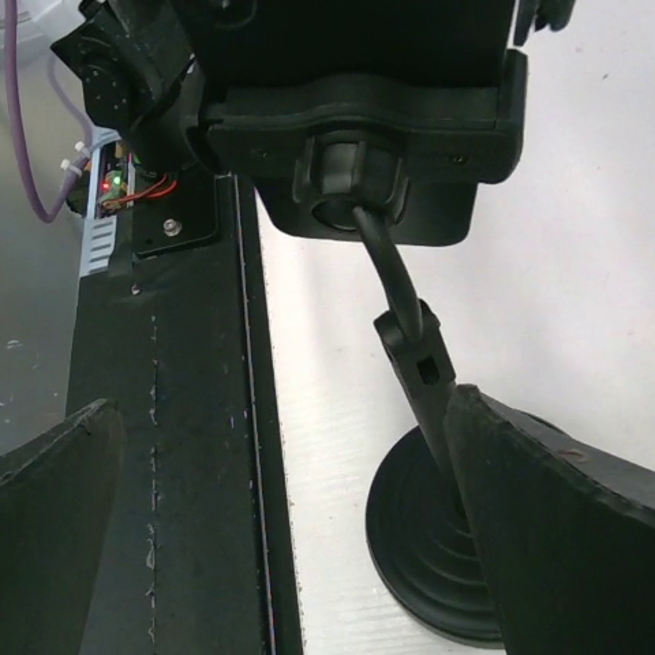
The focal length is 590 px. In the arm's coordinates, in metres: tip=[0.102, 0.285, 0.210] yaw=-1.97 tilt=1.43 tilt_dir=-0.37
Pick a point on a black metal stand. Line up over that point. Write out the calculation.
Black metal stand: pixel (423, 553)
Spot straight below the gripper: (368, 547)
Gap right in the picture ≈ 0.028 m
Gap up in the picture ≈ -0.004 m
Picture right, in the arm's axes = (cos(yaw), sin(yaw)) = (cos(-1.97), sin(-1.97)) = (-0.389, -0.921)
Picture up, in the arm's axes = (-sin(yaw), cos(yaw)) = (0.921, -0.389)
Move = gap right · picture right + gap up · picture up = 0.028 · (-0.389, -0.921) + (-0.004) · (0.921, -0.389) = (-0.015, -0.024) m
Target = tip + move = (0.102, 0.285) + (-0.015, -0.024) = (0.087, 0.261) m
Distance to move = √((-0.015)² + (-0.024)²) = 0.028 m
Lined up before the move (within 0.02 m)? 0.028 ≥ 0.02, so no
